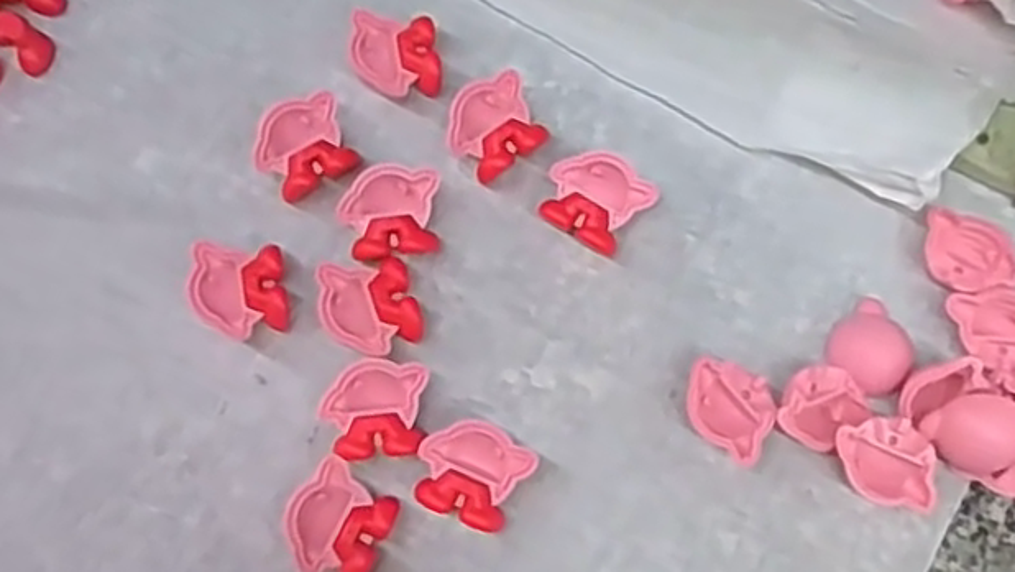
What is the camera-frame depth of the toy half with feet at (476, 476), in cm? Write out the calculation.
Edges: (420, 442), (510, 493)
Real size parallel to the image plane ≈ 3.5 cm
Size in pixels = √((510 - 420)² + (493 - 442)²) = 103 px
Focal length ≈ 980 px
Depth = focal length · real size / size in pixels = 980 · 3.5 / 103 = 33.3 cm
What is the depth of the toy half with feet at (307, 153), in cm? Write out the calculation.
Edges: (257, 167), (339, 127)
Real size parallel to the image plane ≈ 3.5 cm
Size in pixels = √((339 - 257)² + (167 - 127)²) = 91 px
Depth = focal length · real size / size in pixels = 980 · 3.5 / 91 = 37.7 cm
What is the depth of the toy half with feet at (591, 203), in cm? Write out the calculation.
Edges: (554, 163), (627, 222)
Real size parallel to the image plane ≈ 3.5 cm
Size in pixels = √((627 - 554)² + (222 - 163)²) = 94 px
Depth = focal length · real size / size in pixels = 980 · 3.5 / 94 = 36.5 cm
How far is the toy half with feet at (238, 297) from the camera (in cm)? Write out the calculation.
Edges: (187, 293), (288, 293)
Real size parallel to the image plane ≈ 3.6 cm
Size in pixels = 288 - 187 = 101 px
Depth = focal length · real size / size in pixels = 980 · 3.6 / 101 = 34.9 cm
